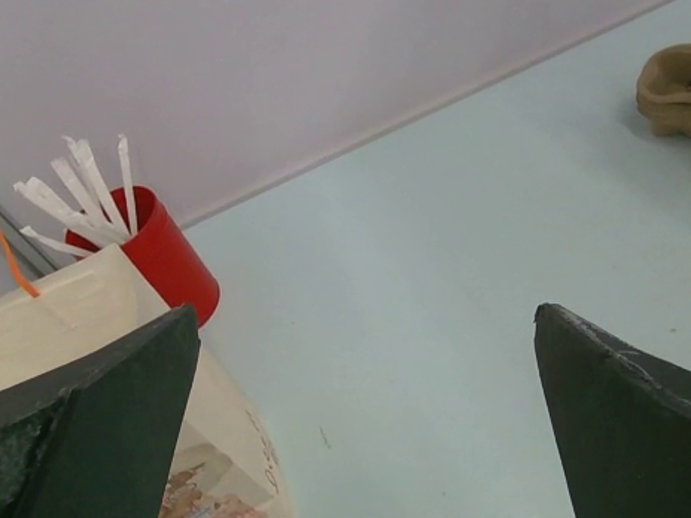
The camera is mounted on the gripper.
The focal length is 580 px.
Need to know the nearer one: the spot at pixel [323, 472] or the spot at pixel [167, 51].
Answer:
The spot at pixel [323, 472] is closer to the camera.
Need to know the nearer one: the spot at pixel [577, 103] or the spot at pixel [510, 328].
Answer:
The spot at pixel [510, 328] is closer to the camera.
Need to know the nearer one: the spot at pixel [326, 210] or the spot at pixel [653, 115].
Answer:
The spot at pixel [653, 115] is closer to the camera.
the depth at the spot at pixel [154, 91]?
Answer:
It's roughly 27.9 inches from the lens.
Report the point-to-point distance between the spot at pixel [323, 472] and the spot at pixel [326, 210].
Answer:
I get 13.4 inches.
